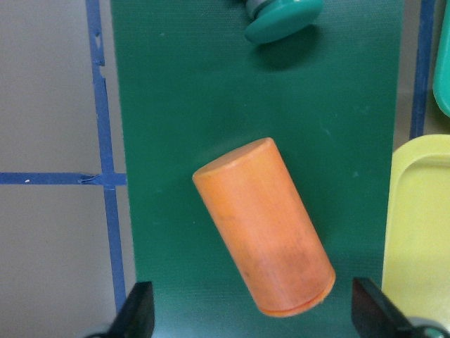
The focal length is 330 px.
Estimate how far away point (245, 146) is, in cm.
17.3
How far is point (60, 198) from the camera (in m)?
0.267
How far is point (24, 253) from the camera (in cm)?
27.9
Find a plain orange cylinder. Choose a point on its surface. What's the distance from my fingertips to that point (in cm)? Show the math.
Where the fingertips would meet: at (251, 289), depth ≈ 16.0 cm
Plain orange cylinder: at (247, 190), depth ≈ 14.8 cm
Forward = object depth − fingertip depth = 14.8 − 16.0 = -1.2 cm
Right of the fingertips ≈ -0.2 cm
Down from the fingertips ≈ -4.9 cm
Total distance = √(forward² + right² + down²) = √((-1.2)² + (-0.2)² + (-4.9)²) = 5.0 cm
